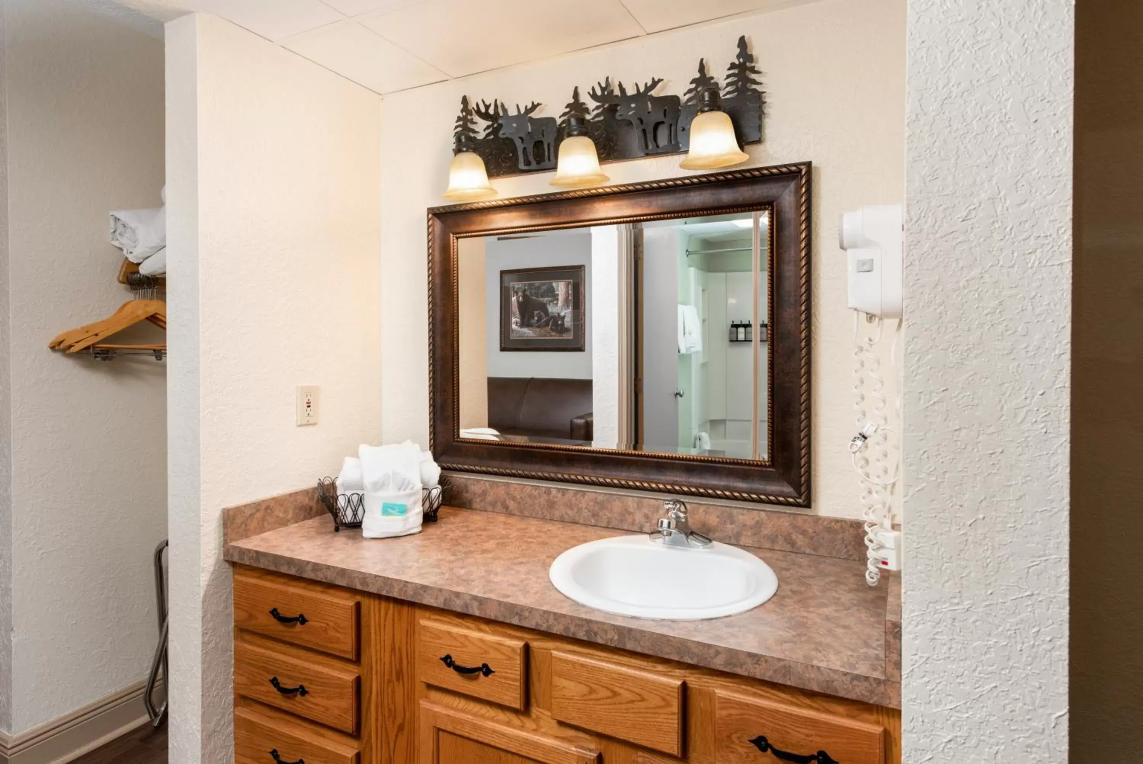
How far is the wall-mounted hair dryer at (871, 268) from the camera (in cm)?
105.3
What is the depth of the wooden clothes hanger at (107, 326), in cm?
209.4
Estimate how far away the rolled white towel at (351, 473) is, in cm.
181.8
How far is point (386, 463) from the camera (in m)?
1.80
